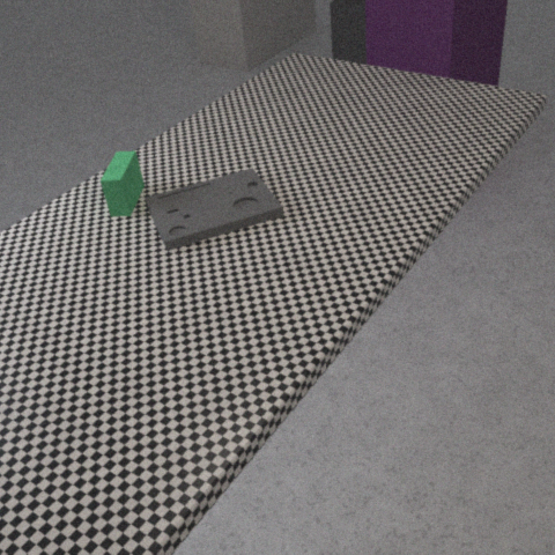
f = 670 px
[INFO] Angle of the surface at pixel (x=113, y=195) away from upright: 0 degrees
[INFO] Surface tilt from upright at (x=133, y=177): 0 degrees
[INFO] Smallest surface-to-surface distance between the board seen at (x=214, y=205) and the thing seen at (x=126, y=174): 0.019m
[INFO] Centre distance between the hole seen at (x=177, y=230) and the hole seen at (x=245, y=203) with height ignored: 0.115m
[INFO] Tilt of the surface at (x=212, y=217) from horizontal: 0 degrees
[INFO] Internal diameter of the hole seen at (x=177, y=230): 0.026m
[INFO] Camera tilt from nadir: 52 degrees
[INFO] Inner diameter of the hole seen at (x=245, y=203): 0.040m
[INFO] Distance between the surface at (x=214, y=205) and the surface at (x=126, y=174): 0.148m
